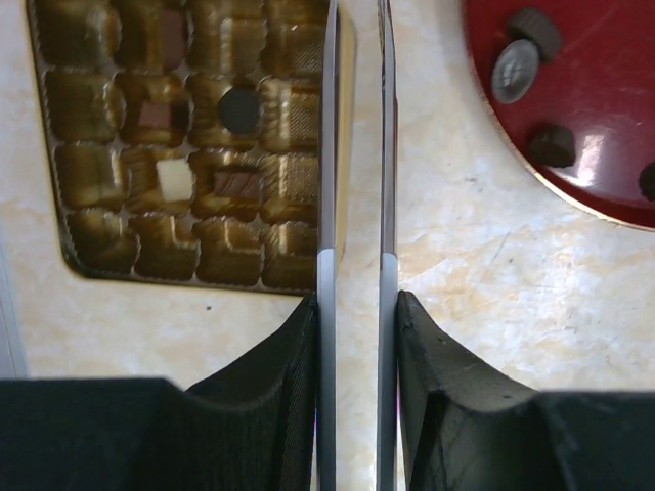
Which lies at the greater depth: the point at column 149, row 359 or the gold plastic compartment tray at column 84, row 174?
The farther one is the point at column 149, row 359.
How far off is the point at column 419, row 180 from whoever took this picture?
The camera is 30.6 cm from the point at column 419, row 180.
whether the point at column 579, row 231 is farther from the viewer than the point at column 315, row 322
yes
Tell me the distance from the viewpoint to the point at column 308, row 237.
It's 30.6 cm away.
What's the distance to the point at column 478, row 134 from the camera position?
29.1 cm from the camera.
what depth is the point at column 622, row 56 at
The depth is 26.2 cm.
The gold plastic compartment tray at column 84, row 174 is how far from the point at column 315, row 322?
24.3 cm or so.
